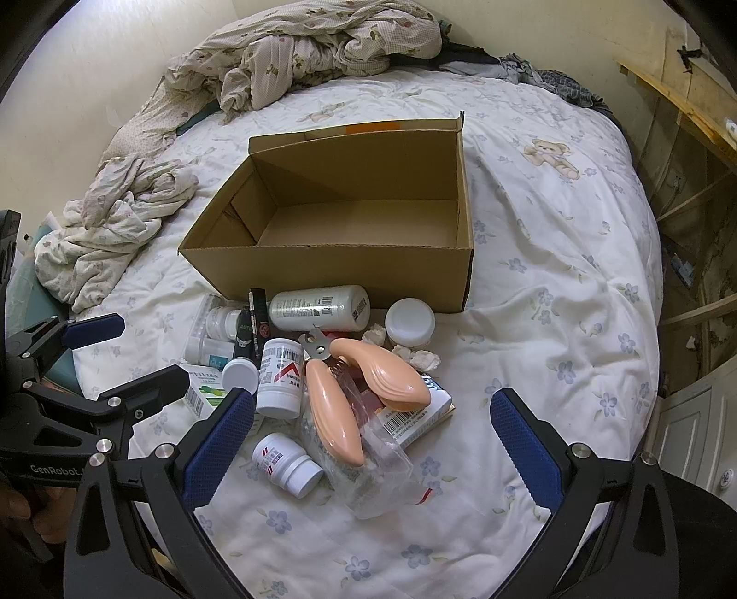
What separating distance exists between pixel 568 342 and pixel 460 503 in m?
0.164

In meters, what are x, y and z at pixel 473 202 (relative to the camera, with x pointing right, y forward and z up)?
(0.129, 0.322, 0.131)

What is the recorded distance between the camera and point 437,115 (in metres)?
0.488

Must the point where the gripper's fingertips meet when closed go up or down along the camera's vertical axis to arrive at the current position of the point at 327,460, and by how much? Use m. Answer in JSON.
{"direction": "down", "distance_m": 0.076}

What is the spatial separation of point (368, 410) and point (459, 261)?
11.8cm

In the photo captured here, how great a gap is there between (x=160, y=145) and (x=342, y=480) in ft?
4.859

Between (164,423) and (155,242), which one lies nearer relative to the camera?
(164,423)

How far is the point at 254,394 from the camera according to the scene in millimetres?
197

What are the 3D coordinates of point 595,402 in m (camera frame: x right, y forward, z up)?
(0.198, 0.180, -0.084)

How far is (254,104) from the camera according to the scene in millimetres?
818

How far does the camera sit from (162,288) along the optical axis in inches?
14.01

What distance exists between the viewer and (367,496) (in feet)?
0.534

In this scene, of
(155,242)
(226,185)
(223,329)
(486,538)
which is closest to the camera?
(486,538)

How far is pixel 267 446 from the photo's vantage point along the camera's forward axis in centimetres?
18.6

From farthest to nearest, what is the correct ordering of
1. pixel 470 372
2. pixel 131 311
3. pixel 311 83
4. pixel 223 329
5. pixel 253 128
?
pixel 311 83 → pixel 253 128 → pixel 131 311 → pixel 223 329 → pixel 470 372

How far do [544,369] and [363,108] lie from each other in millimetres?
675

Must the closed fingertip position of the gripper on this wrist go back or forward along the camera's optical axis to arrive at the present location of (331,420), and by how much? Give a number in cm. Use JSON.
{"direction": "forward", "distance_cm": 3.6}

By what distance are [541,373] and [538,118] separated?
1.940ft

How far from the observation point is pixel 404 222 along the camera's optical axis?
1.094 ft

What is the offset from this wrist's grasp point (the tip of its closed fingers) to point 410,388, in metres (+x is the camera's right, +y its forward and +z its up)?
(0.023, 0.035, -0.012)

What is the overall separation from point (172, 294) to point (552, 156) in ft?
2.048

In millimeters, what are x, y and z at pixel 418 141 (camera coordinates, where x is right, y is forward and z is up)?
(55, 276, 185)

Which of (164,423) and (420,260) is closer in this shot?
(420,260)

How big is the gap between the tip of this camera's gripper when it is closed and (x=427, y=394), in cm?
4.9

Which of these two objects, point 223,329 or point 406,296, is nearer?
point 406,296

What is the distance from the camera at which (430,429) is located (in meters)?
0.204

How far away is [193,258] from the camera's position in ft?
0.823
